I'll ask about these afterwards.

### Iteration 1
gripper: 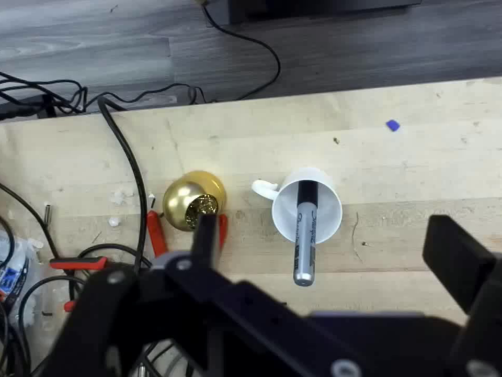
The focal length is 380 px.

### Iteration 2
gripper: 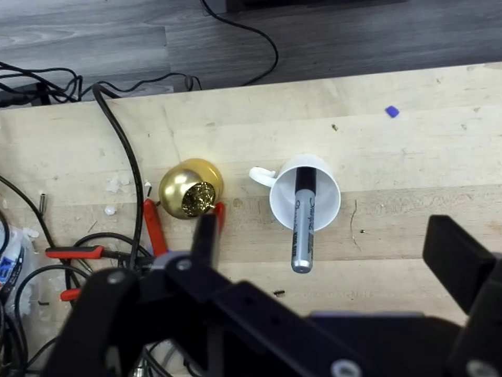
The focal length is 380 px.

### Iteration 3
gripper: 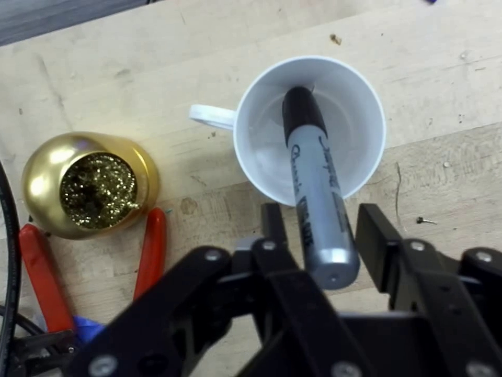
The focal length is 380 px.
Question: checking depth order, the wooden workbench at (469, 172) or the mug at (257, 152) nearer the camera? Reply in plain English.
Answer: Between the mug at (257, 152) and the wooden workbench at (469, 172), the nearer to the camera turns out to be the mug.

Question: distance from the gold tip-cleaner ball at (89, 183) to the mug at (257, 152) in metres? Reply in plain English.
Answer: The mug at (257, 152) lies at a distance from the gold tip-cleaner ball at (89, 183) of about 0.100 metres.

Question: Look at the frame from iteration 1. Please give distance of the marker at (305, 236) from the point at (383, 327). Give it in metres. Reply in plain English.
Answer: A straight line from the marker at (305, 236) to the point at (383, 327) would be 0.297 metres long.

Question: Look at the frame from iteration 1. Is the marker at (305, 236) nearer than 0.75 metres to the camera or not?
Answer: yes

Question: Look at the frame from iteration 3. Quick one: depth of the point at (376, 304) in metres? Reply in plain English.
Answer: By my estimate, the point at (376, 304) is 0.269 metres from the camera.

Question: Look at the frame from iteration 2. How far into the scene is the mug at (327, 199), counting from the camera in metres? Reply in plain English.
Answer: The range from the camera to the mug at (327, 199) is 0.416 metres.

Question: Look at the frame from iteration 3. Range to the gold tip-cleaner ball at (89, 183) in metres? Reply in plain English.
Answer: The depth of the gold tip-cleaner ball at (89, 183) is 0.222 metres.

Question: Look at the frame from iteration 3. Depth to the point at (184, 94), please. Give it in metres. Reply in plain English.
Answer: The point at (184, 94) is at a depth of 0.270 metres.

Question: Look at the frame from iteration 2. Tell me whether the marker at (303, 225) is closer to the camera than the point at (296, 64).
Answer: yes

